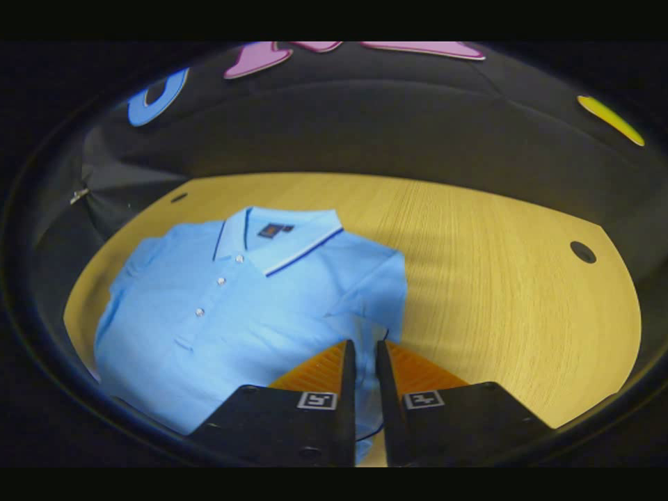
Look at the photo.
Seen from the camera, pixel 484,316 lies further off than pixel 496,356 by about 1.3 inches.
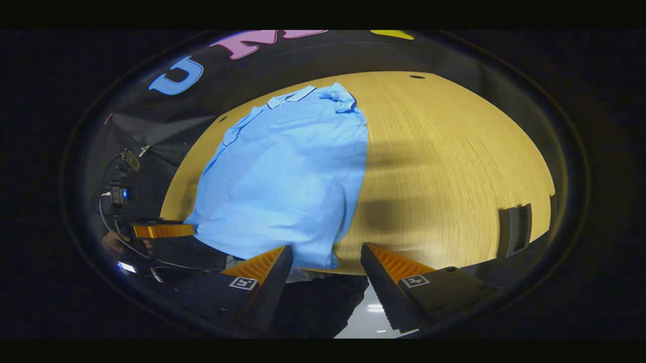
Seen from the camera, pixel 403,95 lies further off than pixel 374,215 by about 3.5 inches.
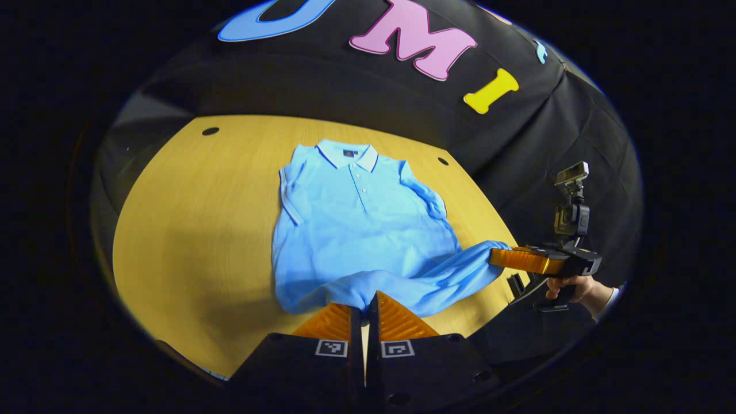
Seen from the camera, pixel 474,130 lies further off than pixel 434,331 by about 24.7 inches.
